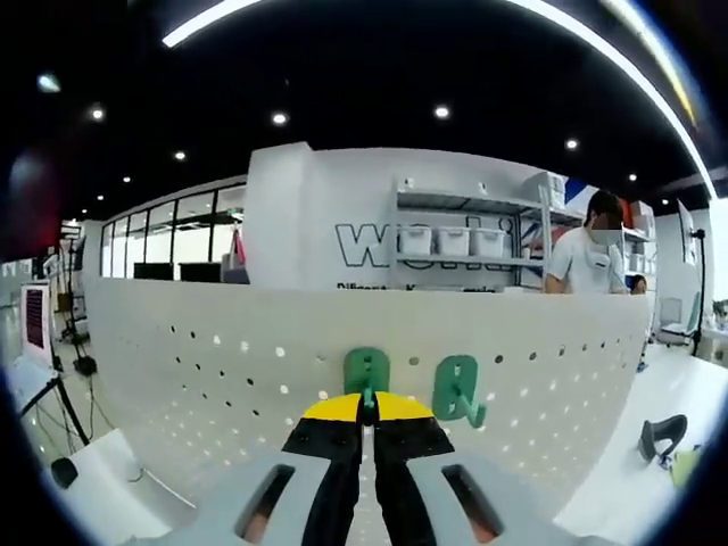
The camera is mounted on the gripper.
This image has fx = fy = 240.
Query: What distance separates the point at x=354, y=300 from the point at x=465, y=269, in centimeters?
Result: Approximately 253.1cm.
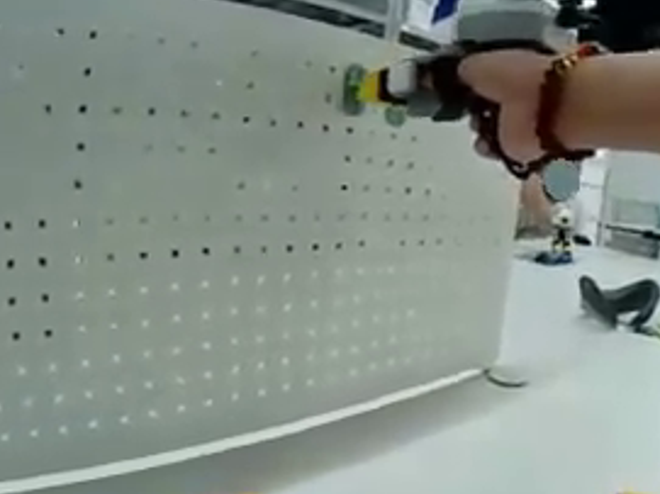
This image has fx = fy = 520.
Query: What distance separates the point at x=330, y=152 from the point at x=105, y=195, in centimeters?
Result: Approximately 19.6cm.
